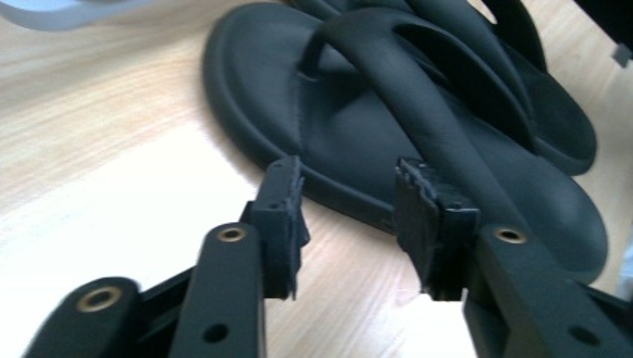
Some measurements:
How far back from the lens is the surface at (585, 258)?
[1] 8 cm
[2] 20 cm
[3] 12 cm
[4] 32 cm
2
Estimate the camera's range to the surface at (605, 102).
[1] 11 cm
[2] 19 cm
[3] 34 cm
[4] 61 cm
3
Calculate the distance from the surface at (39, 184) to the surface at (577, 242).
[1] 14 cm
[2] 29 cm
2
Is the surface at (580, 240) nearer than 8.6 cm to the camera or not?
[1] Yes
[2] No
2
Next: the surface at (39, 184) or the surface at (166, 39), which is closer to the camera?
[1] the surface at (39, 184)
[2] the surface at (166, 39)
1
